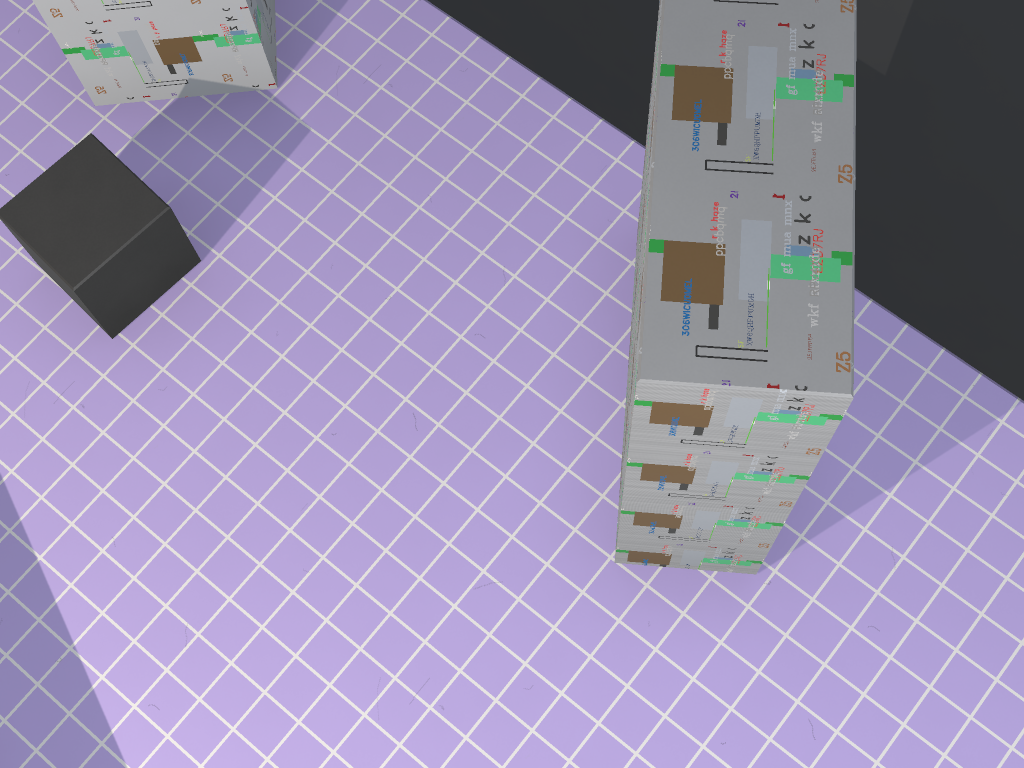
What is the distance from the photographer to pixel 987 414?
586 mm

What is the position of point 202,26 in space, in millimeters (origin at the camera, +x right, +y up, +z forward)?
(-136, 157, 607)

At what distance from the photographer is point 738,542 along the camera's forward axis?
520mm

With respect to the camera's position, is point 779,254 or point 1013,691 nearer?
point 779,254

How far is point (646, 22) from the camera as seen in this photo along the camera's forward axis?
87.2cm

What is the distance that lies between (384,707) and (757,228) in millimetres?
267

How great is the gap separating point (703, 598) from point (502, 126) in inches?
9.35

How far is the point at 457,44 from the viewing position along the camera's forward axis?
2.171 ft

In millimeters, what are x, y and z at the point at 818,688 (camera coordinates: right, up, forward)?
(121, -121, 548)

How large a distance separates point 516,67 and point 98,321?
226 mm

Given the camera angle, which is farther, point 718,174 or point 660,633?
point 660,633

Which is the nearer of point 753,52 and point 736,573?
point 753,52

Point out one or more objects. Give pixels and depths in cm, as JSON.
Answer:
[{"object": "box", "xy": [739, 278], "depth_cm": 38.2}]

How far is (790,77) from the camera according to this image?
40.4cm

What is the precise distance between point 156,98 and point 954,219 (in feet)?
1.503

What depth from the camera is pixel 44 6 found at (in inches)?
23.02

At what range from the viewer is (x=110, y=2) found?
586 millimetres

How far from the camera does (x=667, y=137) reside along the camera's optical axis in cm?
39.9
